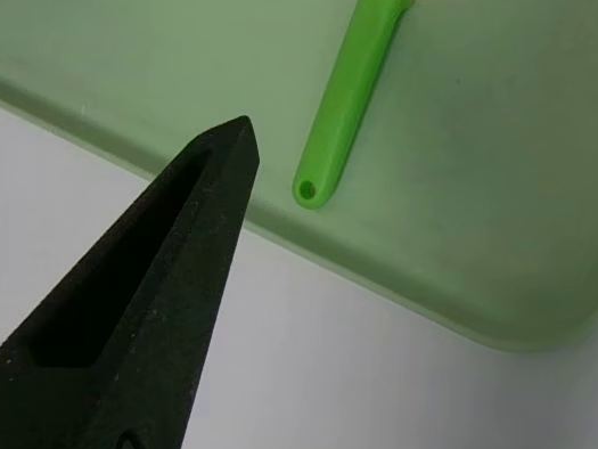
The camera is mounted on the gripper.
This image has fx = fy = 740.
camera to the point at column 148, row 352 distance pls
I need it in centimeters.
8.9cm
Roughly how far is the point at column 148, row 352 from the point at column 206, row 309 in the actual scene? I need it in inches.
0.8in
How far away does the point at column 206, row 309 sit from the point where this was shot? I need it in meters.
0.108m
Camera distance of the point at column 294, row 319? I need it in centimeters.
26.7cm
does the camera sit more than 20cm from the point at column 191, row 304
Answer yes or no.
no
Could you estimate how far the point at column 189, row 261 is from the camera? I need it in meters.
0.100m
